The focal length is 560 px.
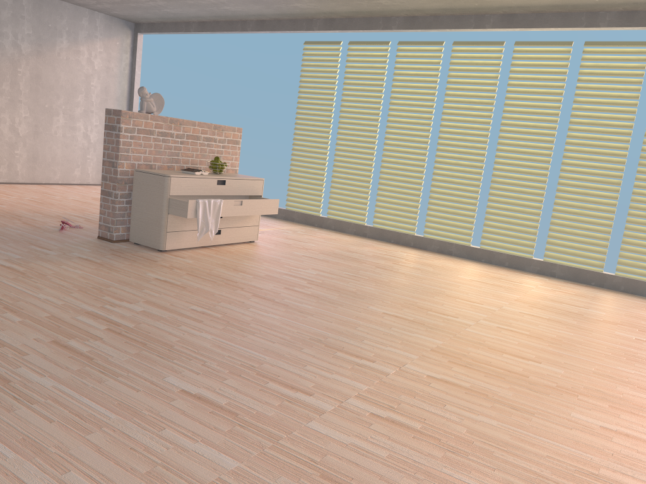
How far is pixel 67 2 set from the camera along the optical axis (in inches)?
296

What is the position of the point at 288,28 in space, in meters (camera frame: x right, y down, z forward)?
(-0.43, -2.65, 6.92)

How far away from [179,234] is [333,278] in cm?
130

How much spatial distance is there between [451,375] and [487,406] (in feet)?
0.99

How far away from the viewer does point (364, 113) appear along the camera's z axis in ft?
21.2

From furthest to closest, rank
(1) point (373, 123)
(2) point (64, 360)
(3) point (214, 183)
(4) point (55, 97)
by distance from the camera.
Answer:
(4) point (55, 97)
(1) point (373, 123)
(3) point (214, 183)
(2) point (64, 360)

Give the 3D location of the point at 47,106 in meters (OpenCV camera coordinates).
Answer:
(-3.73, -1.84, 7.58)

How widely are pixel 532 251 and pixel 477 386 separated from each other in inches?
135

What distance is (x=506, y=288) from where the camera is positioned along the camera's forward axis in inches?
183

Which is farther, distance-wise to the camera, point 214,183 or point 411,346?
point 214,183

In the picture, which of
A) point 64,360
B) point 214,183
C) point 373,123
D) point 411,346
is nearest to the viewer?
point 64,360

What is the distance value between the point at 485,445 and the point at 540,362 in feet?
3.66

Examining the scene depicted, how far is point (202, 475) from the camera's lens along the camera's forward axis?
1.58 meters

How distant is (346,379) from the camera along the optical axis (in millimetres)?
2377

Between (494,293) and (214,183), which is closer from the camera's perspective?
(494,293)

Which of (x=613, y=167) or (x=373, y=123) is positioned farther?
(x=373, y=123)

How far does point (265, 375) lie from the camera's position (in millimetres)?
2312

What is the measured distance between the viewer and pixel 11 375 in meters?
2.03

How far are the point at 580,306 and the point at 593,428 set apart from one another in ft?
7.58

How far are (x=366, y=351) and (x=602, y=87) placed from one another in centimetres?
387

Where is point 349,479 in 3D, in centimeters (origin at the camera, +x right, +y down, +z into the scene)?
(8, 70, 165)

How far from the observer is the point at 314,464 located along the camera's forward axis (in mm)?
1706

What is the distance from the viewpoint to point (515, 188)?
18.4 ft
